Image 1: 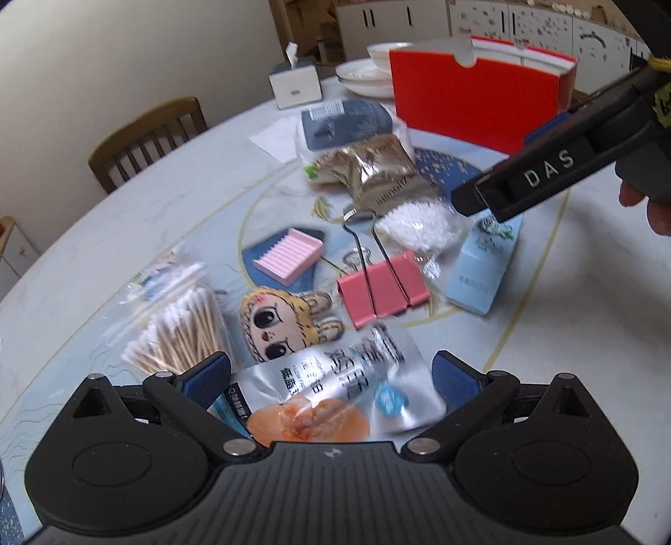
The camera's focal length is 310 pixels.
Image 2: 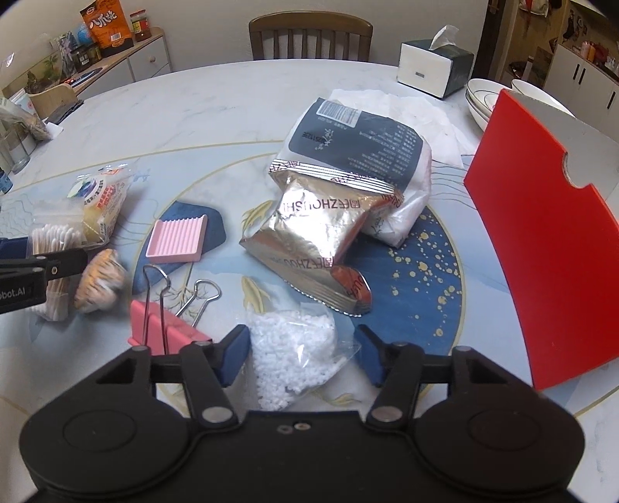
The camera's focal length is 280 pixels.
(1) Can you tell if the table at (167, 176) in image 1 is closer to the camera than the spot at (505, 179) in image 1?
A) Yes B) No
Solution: B
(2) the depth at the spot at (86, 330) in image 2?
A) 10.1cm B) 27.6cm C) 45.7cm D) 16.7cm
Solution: D
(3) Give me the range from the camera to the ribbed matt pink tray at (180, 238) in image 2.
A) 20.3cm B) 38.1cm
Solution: A
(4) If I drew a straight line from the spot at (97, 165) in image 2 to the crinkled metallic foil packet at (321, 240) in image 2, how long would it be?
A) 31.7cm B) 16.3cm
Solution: A
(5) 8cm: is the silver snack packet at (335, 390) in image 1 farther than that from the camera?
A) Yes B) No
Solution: A
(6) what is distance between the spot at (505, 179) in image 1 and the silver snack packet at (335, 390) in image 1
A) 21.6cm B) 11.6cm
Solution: B
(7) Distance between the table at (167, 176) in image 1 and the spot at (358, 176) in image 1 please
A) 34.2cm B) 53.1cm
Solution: A
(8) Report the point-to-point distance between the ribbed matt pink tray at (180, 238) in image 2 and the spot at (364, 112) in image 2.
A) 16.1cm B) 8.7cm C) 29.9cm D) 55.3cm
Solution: A
